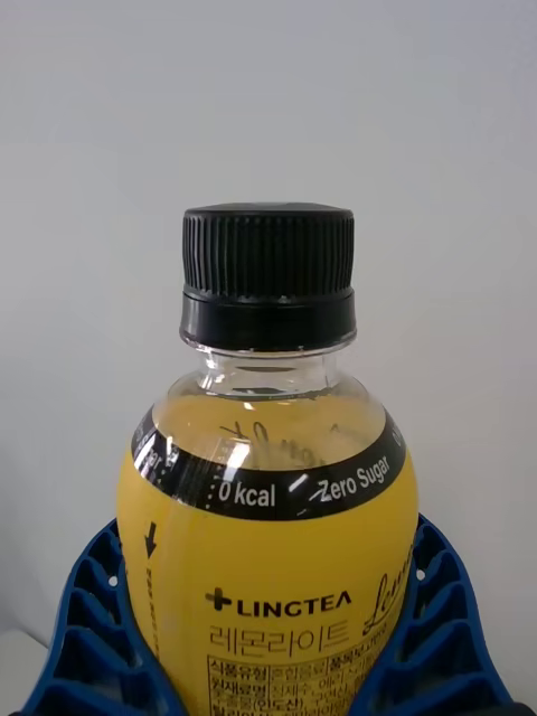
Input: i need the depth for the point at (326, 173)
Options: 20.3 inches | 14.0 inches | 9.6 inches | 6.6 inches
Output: 14.0 inches
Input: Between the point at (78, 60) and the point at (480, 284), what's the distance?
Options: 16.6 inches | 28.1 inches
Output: 16.6 inches
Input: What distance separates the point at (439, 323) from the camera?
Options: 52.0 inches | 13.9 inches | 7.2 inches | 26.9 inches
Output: 13.9 inches
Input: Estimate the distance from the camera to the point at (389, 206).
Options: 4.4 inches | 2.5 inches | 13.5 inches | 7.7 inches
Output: 13.5 inches
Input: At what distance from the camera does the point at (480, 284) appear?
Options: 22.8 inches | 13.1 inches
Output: 13.1 inches
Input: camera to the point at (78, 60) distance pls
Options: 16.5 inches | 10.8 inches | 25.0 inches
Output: 16.5 inches
